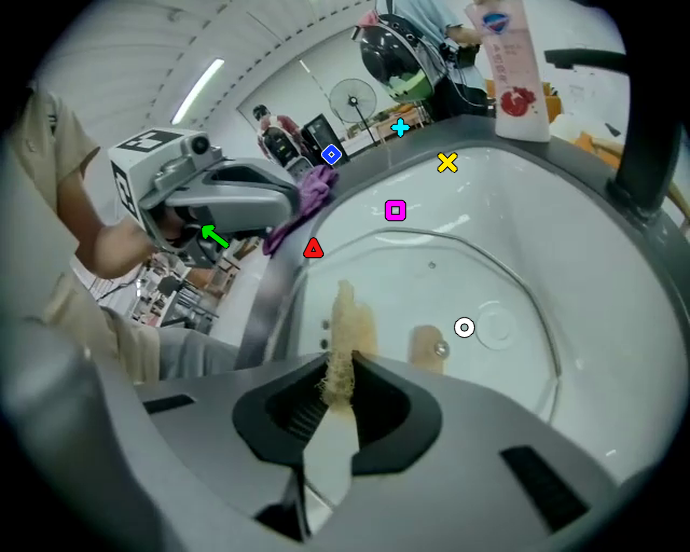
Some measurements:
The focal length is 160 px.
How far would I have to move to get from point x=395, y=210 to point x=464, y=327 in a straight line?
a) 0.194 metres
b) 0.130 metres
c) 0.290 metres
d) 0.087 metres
a) 0.194 metres
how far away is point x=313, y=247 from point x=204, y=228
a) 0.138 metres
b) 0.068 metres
a) 0.138 metres
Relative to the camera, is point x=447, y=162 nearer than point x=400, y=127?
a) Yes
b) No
a) Yes
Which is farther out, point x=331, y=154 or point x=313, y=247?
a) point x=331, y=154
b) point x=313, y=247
a) point x=331, y=154
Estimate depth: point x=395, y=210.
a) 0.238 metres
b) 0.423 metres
a) 0.238 metres
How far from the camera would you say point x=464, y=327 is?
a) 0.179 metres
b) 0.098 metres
a) 0.179 metres
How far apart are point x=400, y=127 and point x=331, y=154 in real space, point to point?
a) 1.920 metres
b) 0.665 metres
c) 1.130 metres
a) 1.920 metres
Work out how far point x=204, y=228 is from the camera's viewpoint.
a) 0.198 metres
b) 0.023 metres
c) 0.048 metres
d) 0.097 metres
d) 0.097 metres
